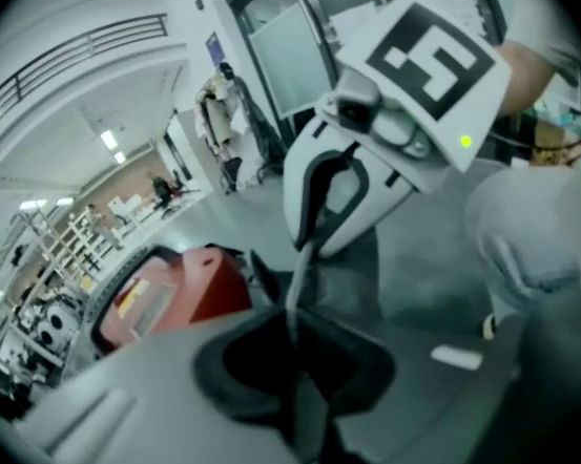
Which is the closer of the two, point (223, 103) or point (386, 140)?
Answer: Point (386, 140)
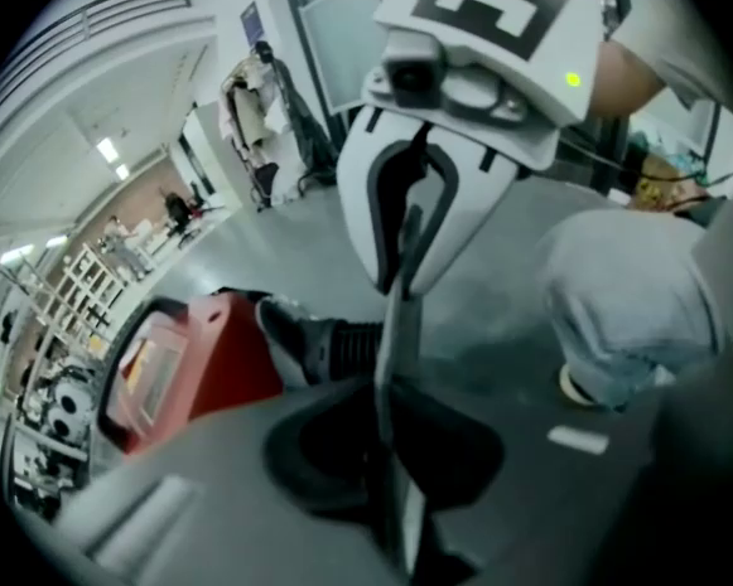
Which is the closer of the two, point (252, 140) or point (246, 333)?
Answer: Point (246, 333)
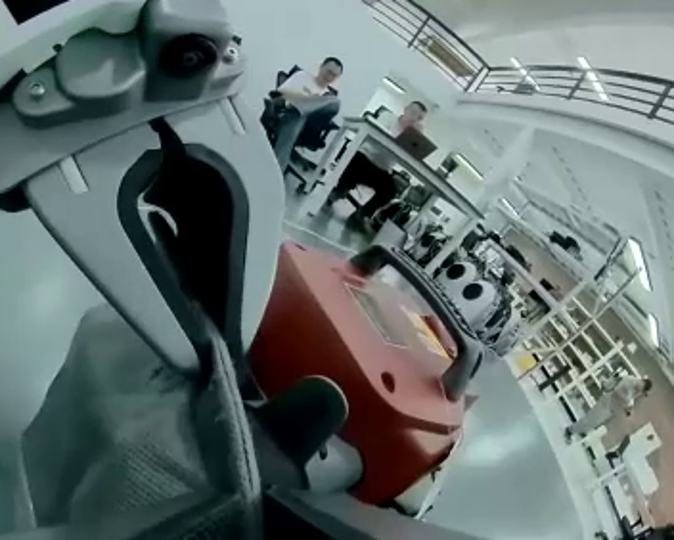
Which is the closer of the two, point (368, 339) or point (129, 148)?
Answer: Point (129, 148)
